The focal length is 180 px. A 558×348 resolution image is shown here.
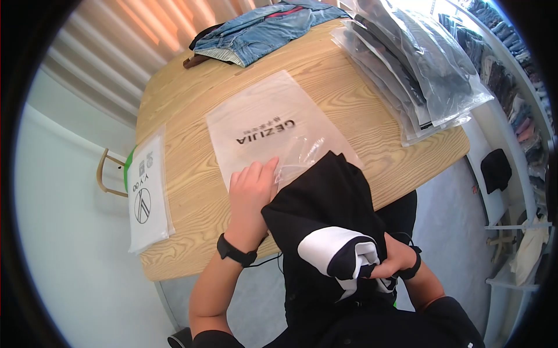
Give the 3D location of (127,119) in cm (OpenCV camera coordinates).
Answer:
(-146.6, -56.3, 105.3)

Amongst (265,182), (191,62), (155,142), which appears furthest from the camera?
(191,62)

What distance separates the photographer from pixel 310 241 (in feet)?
0.537

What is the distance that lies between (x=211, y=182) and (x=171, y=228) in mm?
199

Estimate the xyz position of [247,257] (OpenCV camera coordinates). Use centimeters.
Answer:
(-6.5, 12.4, 26.4)

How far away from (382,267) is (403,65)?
16.22 inches

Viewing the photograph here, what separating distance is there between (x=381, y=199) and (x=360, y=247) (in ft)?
0.764

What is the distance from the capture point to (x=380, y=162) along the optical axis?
1.202 feet

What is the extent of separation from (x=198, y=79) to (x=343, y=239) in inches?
30.28

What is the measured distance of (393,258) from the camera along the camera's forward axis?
22.6 centimetres

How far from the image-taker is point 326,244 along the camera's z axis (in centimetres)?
15.5

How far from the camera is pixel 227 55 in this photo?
0.566 meters

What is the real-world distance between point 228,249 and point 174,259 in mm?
323

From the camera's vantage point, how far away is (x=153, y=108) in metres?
0.622

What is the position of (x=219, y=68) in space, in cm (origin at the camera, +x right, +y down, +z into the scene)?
(-27.6, -45.6, 57.7)

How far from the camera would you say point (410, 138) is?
33.9 centimetres

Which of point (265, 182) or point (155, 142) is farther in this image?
point (155, 142)

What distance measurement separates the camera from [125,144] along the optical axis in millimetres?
1101

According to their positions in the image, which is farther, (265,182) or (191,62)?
(191,62)

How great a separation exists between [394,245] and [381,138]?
25.5 cm

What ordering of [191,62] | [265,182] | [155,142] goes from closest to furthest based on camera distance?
[265,182] → [155,142] → [191,62]

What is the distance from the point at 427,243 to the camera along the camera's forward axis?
0.860 metres
